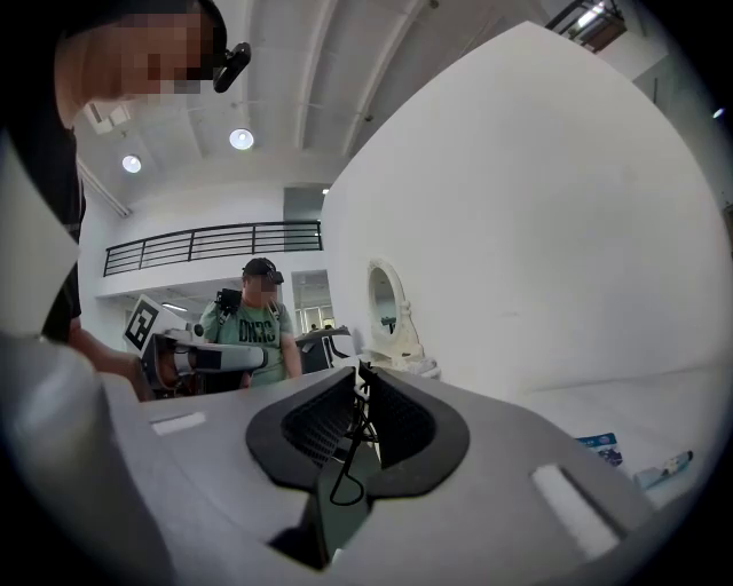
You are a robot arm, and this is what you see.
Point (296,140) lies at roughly 3.79 m from the camera.
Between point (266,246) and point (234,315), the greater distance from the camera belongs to point (266,246).
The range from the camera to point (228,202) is 3.38 m.
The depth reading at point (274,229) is 3.64 m.
